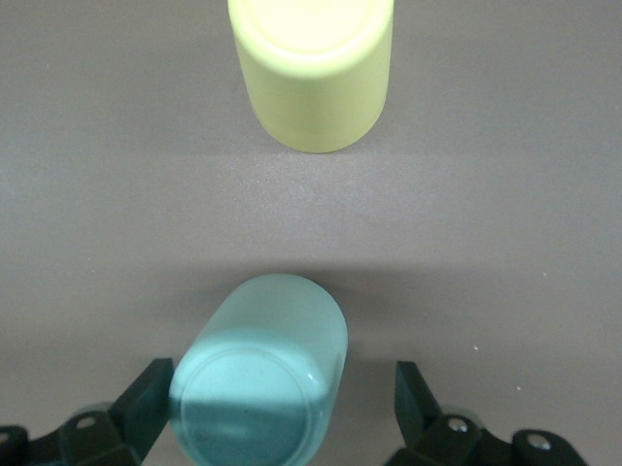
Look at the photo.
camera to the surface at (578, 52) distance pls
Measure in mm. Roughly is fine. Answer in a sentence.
The camera depth at the surface at (578, 52) is 200 millimetres.

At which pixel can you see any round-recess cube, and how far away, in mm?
I don't see any round-recess cube in this image.

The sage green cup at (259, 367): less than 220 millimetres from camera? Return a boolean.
True

